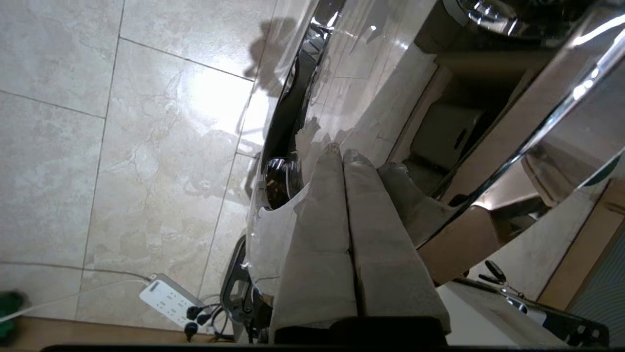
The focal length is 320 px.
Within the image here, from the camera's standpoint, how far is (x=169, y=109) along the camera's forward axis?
84.5 centimetres

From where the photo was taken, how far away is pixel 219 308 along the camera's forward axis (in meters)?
1.07

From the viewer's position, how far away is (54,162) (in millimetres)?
849

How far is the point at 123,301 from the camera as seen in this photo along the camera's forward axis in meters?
1.02

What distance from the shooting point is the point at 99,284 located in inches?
38.95

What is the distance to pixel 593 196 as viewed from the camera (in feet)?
3.94

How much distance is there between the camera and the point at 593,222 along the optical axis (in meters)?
1.23

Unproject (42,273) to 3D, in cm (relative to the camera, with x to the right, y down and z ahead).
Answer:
(-81.3, 27.9, 94.8)

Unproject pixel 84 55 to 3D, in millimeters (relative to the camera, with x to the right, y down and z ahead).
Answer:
(-559, -312, 772)

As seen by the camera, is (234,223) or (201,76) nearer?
(201,76)

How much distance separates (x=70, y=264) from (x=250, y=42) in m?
0.85

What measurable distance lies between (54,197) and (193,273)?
44.6 cm

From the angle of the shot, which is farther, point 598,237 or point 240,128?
point 598,237

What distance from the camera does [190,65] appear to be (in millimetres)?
818

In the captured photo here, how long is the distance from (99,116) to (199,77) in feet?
0.93

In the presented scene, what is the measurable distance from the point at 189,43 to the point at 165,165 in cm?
33.7

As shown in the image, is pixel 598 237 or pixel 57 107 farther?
pixel 598 237
